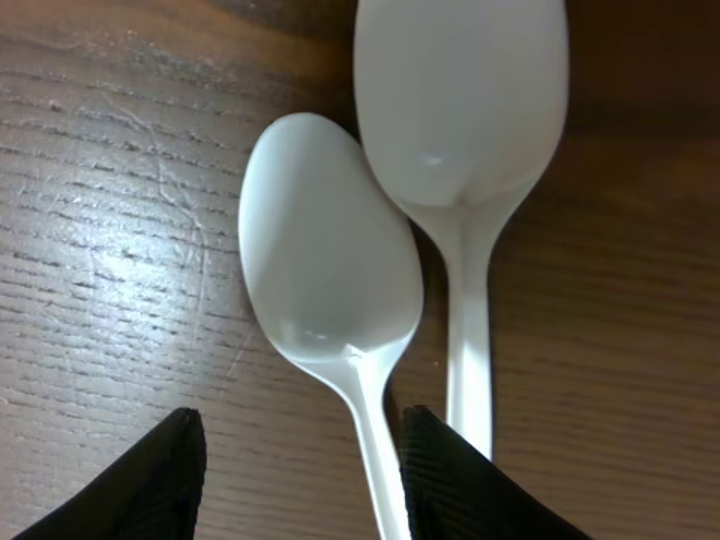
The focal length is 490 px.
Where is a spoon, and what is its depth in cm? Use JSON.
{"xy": [326, 242], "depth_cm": 10.1}
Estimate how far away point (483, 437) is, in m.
0.130
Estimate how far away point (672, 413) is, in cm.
12.7
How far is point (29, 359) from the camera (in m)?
0.124
